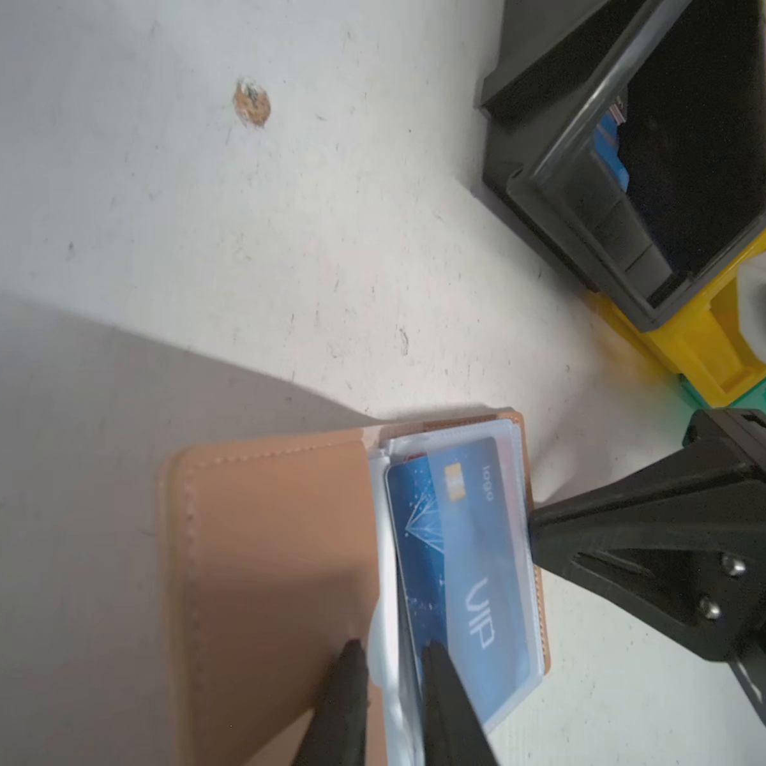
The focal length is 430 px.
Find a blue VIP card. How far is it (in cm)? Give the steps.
Position in the image: (451, 514)
Edges: (447, 448), (488, 720)
Size in pixels = √((488 - 447)² + (720 - 448)²) = 275 px
True size ≈ 9.4 cm
Distance from the camera = focal length × true size / size in pixels = 430 × 9.4 / 275 = 14.7 cm
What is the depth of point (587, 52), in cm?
15.1
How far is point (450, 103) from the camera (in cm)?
17.7
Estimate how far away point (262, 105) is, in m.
0.122
